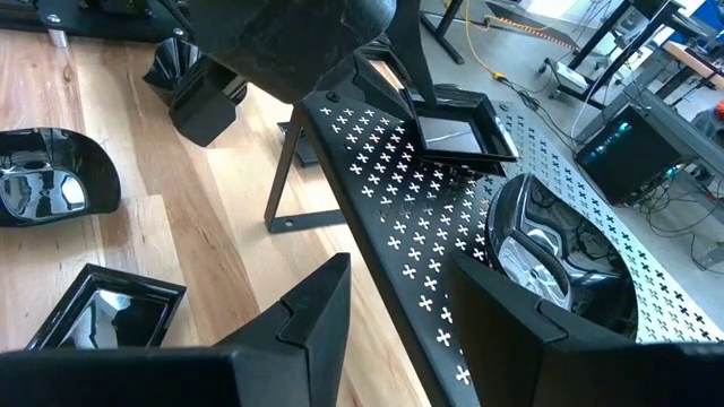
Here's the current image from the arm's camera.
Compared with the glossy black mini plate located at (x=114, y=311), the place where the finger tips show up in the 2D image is higher.
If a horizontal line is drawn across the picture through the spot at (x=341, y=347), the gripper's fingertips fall above it.
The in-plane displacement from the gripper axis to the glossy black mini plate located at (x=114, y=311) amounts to 167 millimetres to the left and 85 millimetres down.
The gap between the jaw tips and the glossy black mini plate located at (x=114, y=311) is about 208 millimetres.
